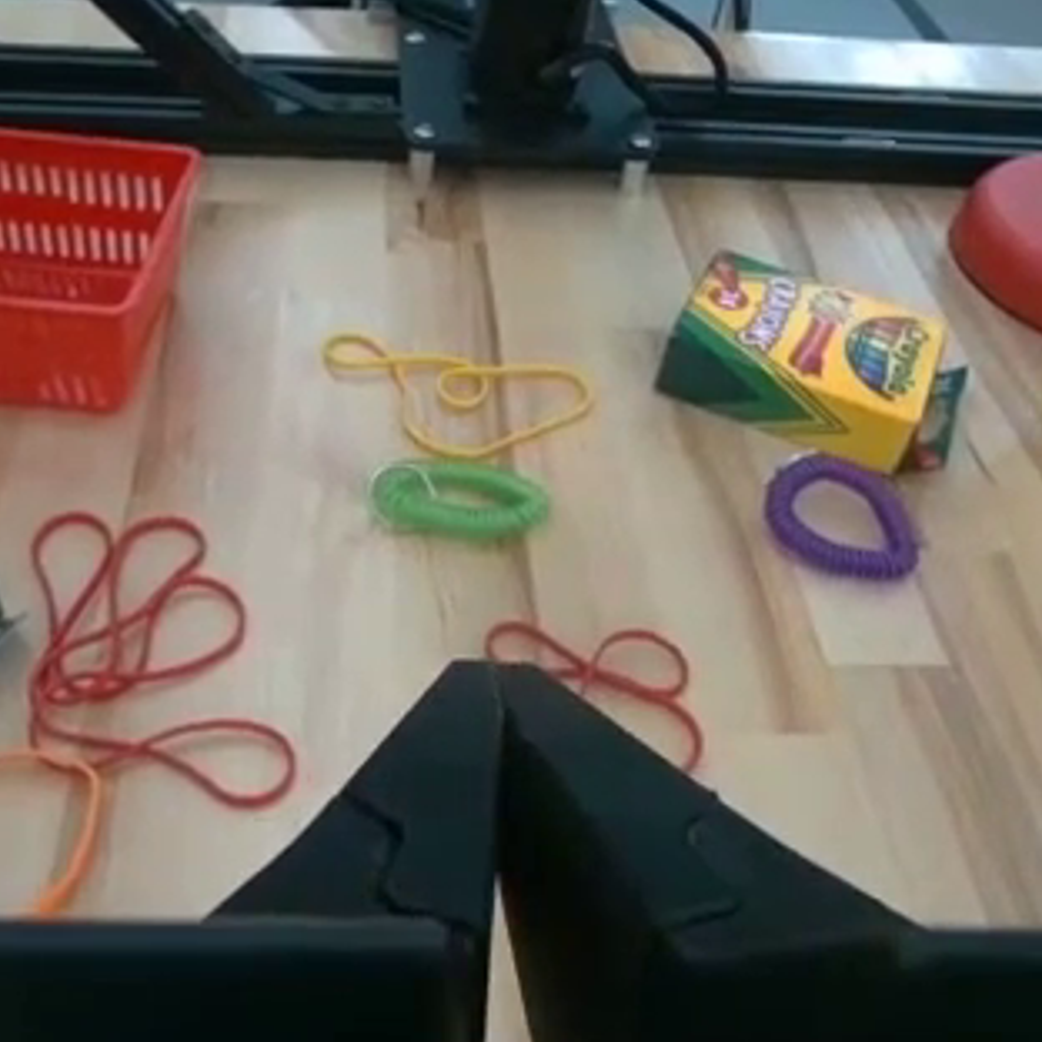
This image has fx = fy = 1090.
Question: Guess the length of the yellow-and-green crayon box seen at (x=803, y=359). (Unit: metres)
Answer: 0.115

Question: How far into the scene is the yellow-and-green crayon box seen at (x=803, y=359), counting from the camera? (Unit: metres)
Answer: 0.414

